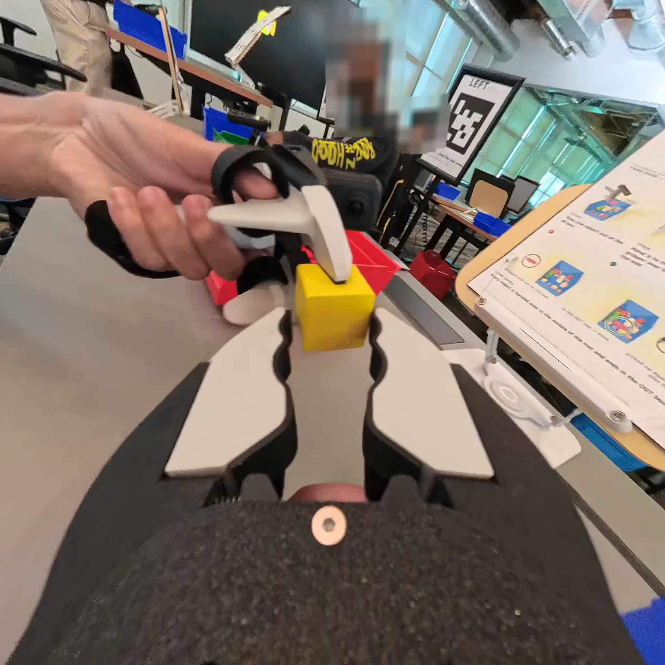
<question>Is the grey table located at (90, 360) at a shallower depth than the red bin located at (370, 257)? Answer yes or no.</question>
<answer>Yes.</answer>
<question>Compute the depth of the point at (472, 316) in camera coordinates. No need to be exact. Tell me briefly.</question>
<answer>About 260 centimetres from the camera.</answer>
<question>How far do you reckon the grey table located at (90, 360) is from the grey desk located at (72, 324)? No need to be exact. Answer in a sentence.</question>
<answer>They're about 6 centimetres apart.</answer>
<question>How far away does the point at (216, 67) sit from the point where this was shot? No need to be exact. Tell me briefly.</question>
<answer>Close to 306 centimetres.</answer>
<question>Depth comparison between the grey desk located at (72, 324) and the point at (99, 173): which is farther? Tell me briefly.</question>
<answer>Farther: the grey desk located at (72, 324)</answer>
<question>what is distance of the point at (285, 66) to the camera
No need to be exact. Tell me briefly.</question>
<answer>Approximately 303 centimetres.</answer>
